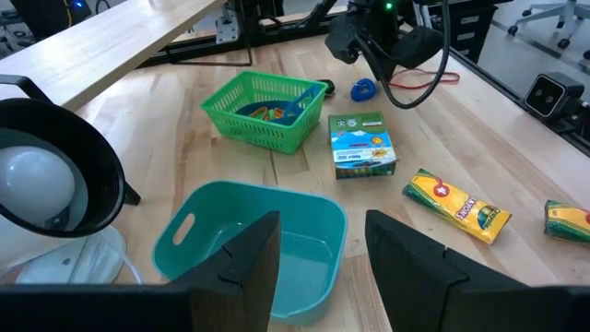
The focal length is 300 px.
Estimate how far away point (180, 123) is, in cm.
49.3
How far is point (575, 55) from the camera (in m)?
2.138
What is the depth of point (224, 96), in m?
0.453
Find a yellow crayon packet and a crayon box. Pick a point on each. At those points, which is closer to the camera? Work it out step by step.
Yellow crayon packet: at (482, 219), depth: about 27.9 cm
Crayon box: at (363, 153), depth: about 35.2 cm
Depths: 27.9 < 35.2
Closer to the camera: yellow crayon packet
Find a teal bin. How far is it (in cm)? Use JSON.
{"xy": [226, 204], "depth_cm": 30.8}
